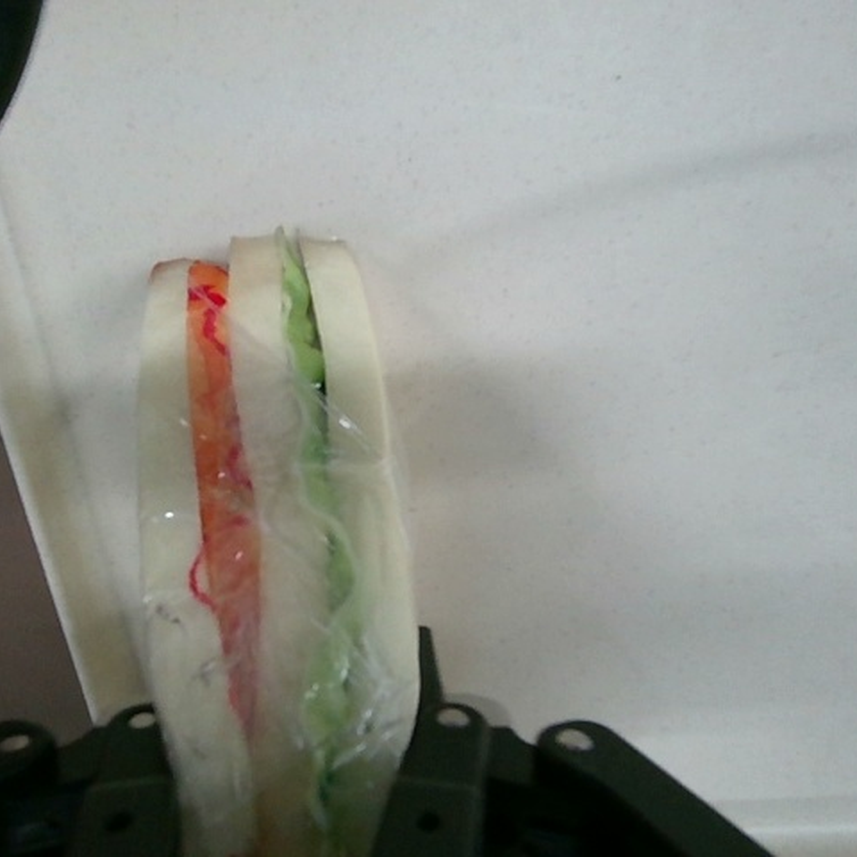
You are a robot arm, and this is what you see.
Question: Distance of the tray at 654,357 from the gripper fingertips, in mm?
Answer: 105 mm

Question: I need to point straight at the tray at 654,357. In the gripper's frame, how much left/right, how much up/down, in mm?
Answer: right: 77 mm, up: 71 mm

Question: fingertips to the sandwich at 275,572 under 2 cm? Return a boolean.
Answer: false

